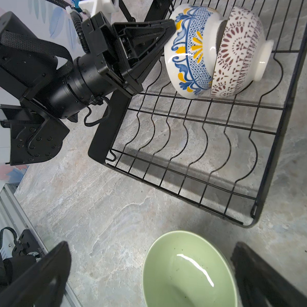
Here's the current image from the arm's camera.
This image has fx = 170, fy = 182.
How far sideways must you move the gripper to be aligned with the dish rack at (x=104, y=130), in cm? left: 10.6 cm
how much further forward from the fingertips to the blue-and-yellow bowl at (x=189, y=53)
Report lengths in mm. 194 mm
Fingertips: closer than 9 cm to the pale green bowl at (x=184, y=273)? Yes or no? no
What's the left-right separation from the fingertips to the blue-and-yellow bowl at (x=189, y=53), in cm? right: 4.5 cm
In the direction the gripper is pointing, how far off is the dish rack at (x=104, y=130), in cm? 28.6 cm
